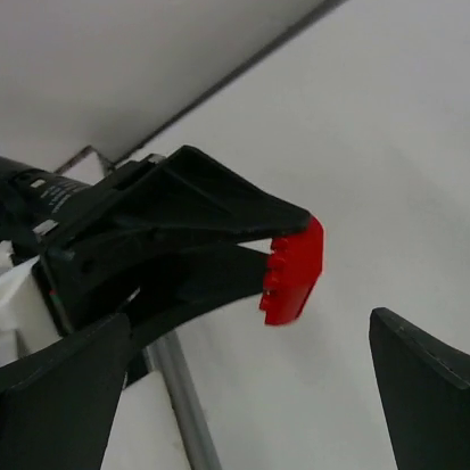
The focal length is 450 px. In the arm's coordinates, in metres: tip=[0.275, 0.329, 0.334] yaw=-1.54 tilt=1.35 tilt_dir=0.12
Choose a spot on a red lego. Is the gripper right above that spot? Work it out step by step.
Red lego: at (291, 271)
Spot straight below the gripper: (385, 422)
Error right in the image ~ -0.003 m
Error up in the image ~ 0.043 m
Image right, in the arm's axes = (cos(yaw), sin(yaw)) = (cos(-1.54), sin(-1.54)) = (0.031, -1.000)
Image up, in the arm's axes = (-sin(yaw), cos(yaw)) = (1.000, 0.031)
Move = error right * image right + error up * image up = -0.003 * (0.031, -1.000) + 0.043 * (1.000, 0.031) = (0.043, 0.004) m
Goal = tip + move = (0.275, 0.329) + (0.043, 0.004) = (0.318, 0.333) m
Distance to move = sqrt(0.043**2 + 0.004**2) = 0.043 m
Lined up (within 0.02 m)? 0.043 >= 0.02, so no
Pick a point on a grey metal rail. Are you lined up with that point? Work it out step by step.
Grey metal rail: at (189, 430)
Spot straight below the gripper: (385, 422)
Error right in the image ~ -0.208 m
Error up in the image ~ 0.002 m
Image right, in the arm's axes = (cos(yaw), sin(yaw)) = (cos(-1.54), sin(-1.54)) = (0.031, -1.000)
Image up, in the arm's axes = (-sin(yaw), cos(yaw)) = (1.000, 0.031)
Move = error right * image right + error up * image up = -0.208 * (0.031, -1.000) + 0.002 * (1.000, 0.031) = (-0.004, 0.208) m
Goal = tip + move = (0.275, 0.329) + (-0.004, 0.208) = (0.271, 0.537) m
Distance to move = sqrt((-0.004)**2 + 0.208**2) = 0.208 m
Lined up (within 0.02 m)? 0.208 >= 0.02, so no
